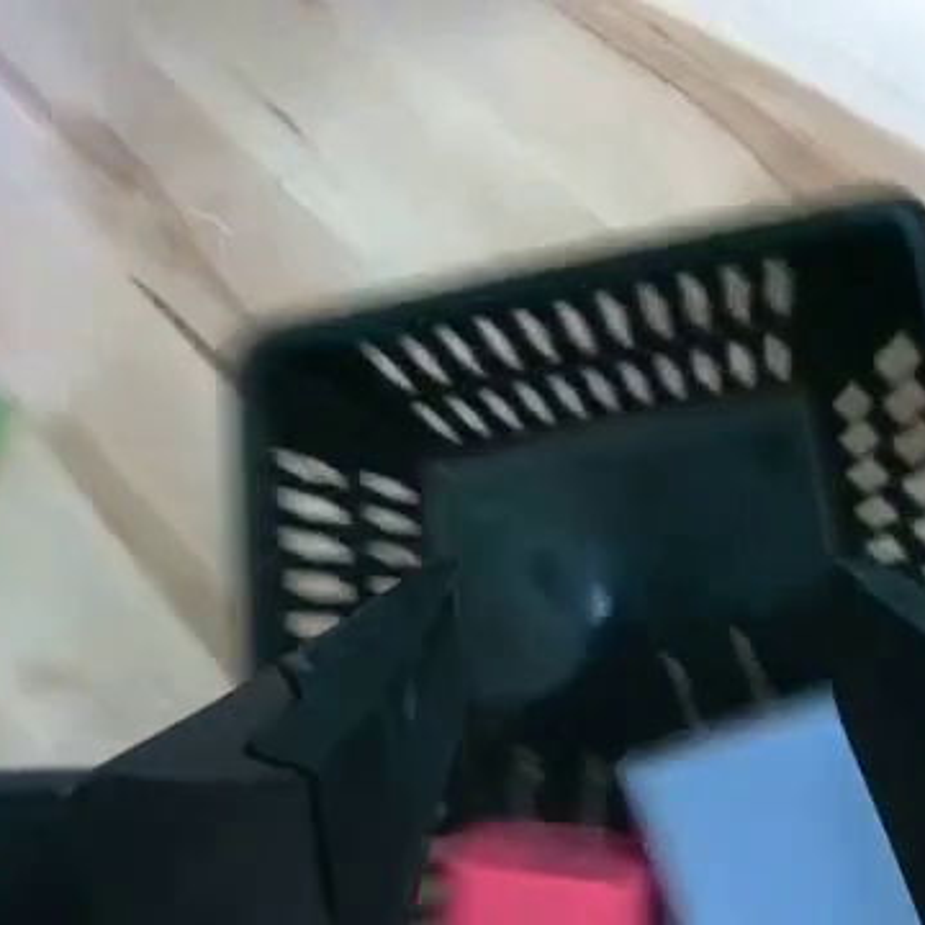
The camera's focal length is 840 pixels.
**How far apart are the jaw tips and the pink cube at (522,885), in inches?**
Straight-line range from the fingertips to the pink cube at (522,885): 2.2 in.

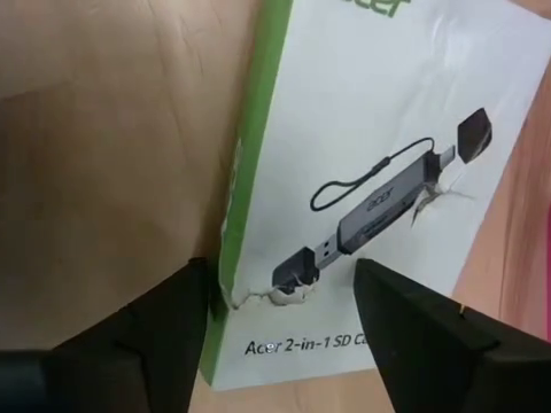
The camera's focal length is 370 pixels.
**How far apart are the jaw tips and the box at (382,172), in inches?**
Straight-line range from the fingertips to the box at (382,172): 1.6 in.

